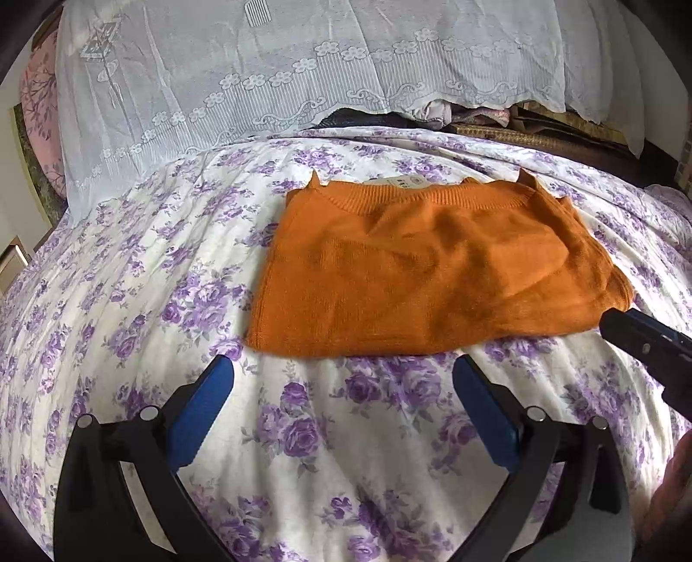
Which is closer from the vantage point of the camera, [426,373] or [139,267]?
[426,373]

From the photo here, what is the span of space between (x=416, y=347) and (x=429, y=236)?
94 mm

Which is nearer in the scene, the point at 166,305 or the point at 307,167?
the point at 166,305

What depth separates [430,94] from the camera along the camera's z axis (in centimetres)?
44.6

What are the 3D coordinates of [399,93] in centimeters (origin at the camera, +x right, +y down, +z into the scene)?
(12.6, -41.5, 46.1)

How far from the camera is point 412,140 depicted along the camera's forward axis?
35.9 cm

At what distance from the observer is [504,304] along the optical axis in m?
0.141

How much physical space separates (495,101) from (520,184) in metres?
0.363

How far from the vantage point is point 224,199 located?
293 millimetres

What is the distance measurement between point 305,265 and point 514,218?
0.650 feet

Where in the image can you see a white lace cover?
[260,87]

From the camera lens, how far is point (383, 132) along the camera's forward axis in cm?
37.4

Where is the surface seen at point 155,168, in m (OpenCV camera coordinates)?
(-0.474, -0.295, 0.508)

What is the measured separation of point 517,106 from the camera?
1.368 ft

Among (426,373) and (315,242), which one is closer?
(426,373)

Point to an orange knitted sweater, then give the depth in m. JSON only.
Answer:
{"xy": [415, 268], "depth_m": 0.171}

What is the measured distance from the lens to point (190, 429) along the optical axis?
0.067m

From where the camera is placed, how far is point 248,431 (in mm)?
121

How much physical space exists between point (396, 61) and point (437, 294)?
545mm
